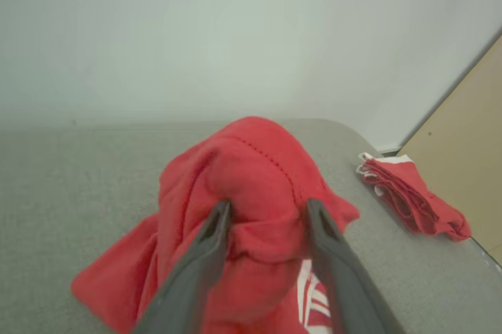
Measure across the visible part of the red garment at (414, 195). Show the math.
Actual size: about 5.4 cm
Endpoints: (397, 213), (426, 185)
Size in the image = sqrt((426 - 397)^2 + (213 - 185)^2) = 40 px
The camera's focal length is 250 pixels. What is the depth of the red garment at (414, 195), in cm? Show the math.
Distance = focal length * actual size / size in the image = 250 * 5.4 / 40 = 33.8 cm
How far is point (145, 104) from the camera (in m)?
0.45
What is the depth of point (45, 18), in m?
0.30
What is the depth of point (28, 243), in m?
0.17
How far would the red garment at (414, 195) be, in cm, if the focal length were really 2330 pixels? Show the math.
Distance = focal length * actual size / size in the image = 2330 * 5.4 / 40 = 314.6 cm
